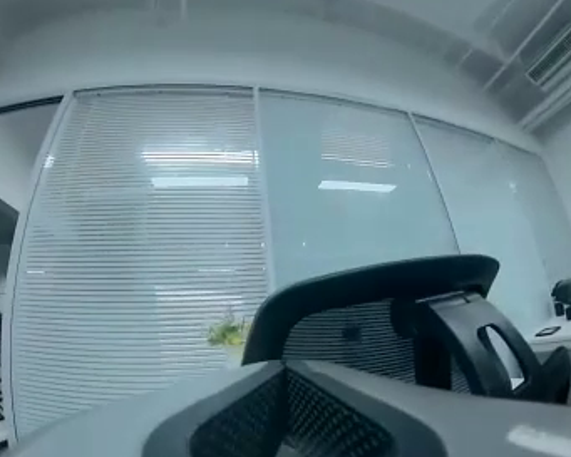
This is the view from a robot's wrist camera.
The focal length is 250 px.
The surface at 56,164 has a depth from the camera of 93.4 centimetres.
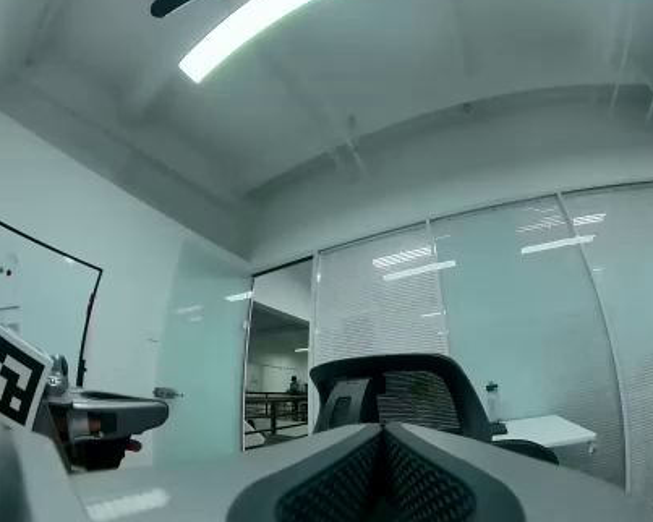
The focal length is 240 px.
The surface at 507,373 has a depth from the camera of 110.7 centimetres.
